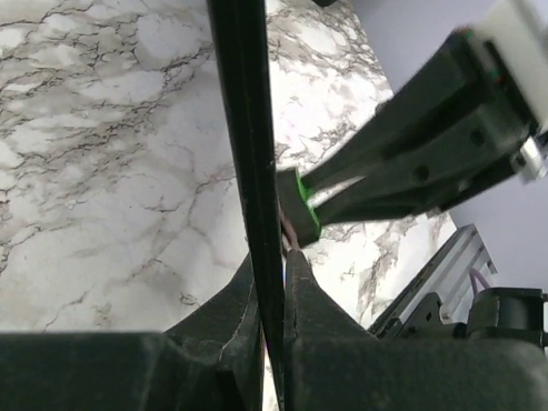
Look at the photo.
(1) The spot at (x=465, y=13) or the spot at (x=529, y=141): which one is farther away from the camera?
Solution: The spot at (x=465, y=13)
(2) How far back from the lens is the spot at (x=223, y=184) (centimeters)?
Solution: About 37.8 cm
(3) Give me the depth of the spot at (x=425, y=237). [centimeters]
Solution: About 59.1 cm
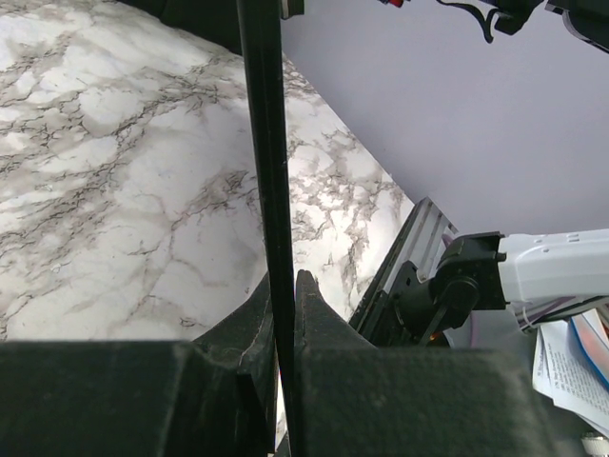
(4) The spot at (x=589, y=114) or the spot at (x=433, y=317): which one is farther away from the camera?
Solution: The spot at (x=589, y=114)
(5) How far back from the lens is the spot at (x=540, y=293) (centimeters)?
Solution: About 36.2 cm
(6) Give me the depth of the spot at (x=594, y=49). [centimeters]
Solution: About 50.5 cm
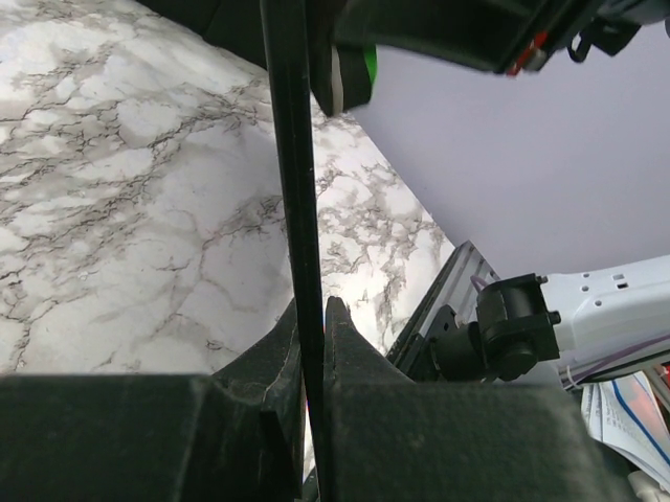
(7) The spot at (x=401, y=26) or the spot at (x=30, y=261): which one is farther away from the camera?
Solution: The spot at (x=30, y=261)
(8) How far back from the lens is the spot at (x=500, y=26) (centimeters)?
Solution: About 15.3 cm
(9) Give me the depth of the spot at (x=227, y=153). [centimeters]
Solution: About 43.7 cm
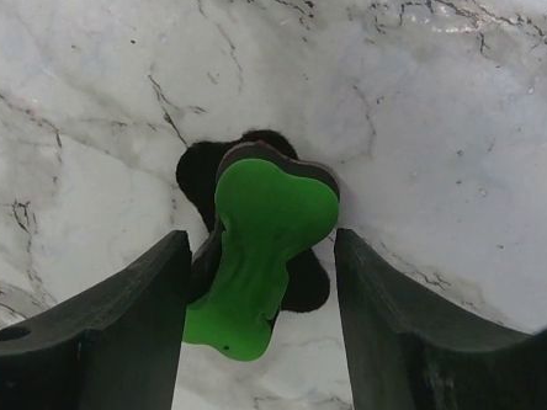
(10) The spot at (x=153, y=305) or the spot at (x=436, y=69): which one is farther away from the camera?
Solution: The spot at (x=436, y=69)
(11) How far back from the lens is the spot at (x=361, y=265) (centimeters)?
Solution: About 11.8 cm
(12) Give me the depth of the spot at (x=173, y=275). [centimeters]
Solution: About 12.9 cm
